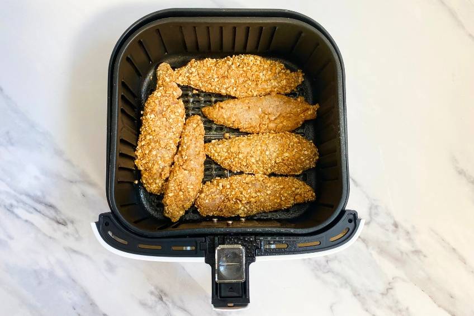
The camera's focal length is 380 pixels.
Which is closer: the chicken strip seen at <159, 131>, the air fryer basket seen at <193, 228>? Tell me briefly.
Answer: Going with the air fryer basket.
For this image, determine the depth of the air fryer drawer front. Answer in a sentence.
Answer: It's about 353 millimeters away.
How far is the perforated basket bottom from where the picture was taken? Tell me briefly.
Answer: 450 millimeters from the camera.
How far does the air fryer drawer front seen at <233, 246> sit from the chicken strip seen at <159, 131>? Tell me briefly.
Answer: Estimated: 158 millimeters.
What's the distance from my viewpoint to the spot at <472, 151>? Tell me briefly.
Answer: Around 471 millimeters.
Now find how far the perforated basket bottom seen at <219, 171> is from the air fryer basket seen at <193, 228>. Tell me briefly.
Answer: Straight line: 100 millimeters.
